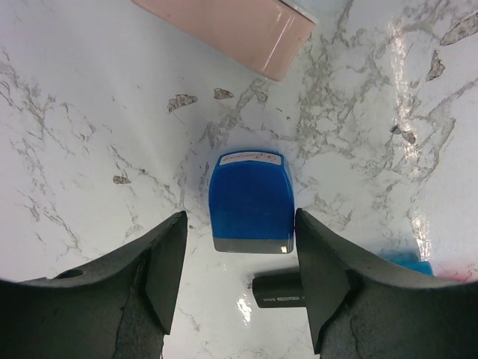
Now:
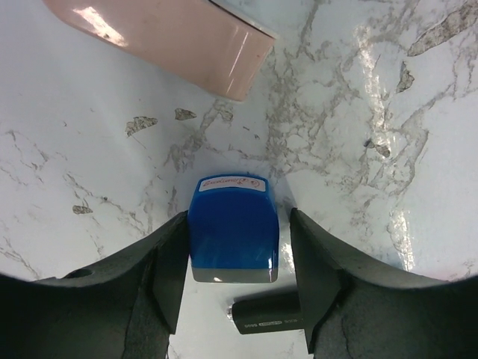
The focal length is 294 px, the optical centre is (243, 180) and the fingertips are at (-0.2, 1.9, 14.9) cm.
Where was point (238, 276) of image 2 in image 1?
[255, 246]
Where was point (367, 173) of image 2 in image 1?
[391, 159]
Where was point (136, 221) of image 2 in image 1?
[169, 193]
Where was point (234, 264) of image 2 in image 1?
[251, 235]
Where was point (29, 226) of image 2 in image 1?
[73, 192]
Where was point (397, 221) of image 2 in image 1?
[418, 208]
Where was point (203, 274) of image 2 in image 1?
[223, 244]
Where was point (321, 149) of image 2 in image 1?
[349, 133]
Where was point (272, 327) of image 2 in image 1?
[289, 302]
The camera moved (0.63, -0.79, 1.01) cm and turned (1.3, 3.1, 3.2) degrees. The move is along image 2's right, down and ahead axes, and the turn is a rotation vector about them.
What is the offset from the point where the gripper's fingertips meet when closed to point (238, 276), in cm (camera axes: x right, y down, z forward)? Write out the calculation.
In image 1: (255, 246)
Lens distortion: small
With the camera's turn undone = (255, 246) rotated by (-1.3, -3.1, -3.2) degrees = (243, 253)
Shift in y = 253 - 276 = -23 px
Pixels from centre = 253 - 180 = 73 px
Depth = (focal length · move down - pixels from centre · move ahead) / shift = (294 · (-0.79) - 73 · 1.01) / (-23) = (-232.26 - 73.73) / (-23) = -305.99 / (-23) = 13.3 cm
Right of the camera = (x - centre x) · depth / focal length = (238 - 243) · 13.3 / 294 = -0.2 cm
Down from the camera = (y - centre y) · depth / focal length = (276 - 180) · 13.3 / 294 = 4.3 cm
Offset = (right, down, depth) - fingertips = (-0.2, 4.3, 13.3) - (-0.2, 1.9, 14.9) = (0.0, 2.4, -1.6) cm
If I closed now, would that point be between the fingertips? maybe
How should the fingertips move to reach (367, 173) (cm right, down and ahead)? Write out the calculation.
In image 1: (391, 159)
Lens distortion: small, but the parallax is too slight for a reliable depth
Depth ≈ 13.8 cm
Right of the camera = (x - centre x) · depth / focal length = (367 - 243) · 13.8 / 294 = 5.8 cm
Down from the camera = (y - centre y) · depth / focal length = (173 - 180) · 13.8 / 294 = -0.3 cm
Offset = (right, down, depth) - fingertips = (5.8, -0.3, 13.8) - (-0.2, 1.9, 14.9) = (6.0, -2.2, -1.1) cm
If I closed now, would that point be between the fingertips? no
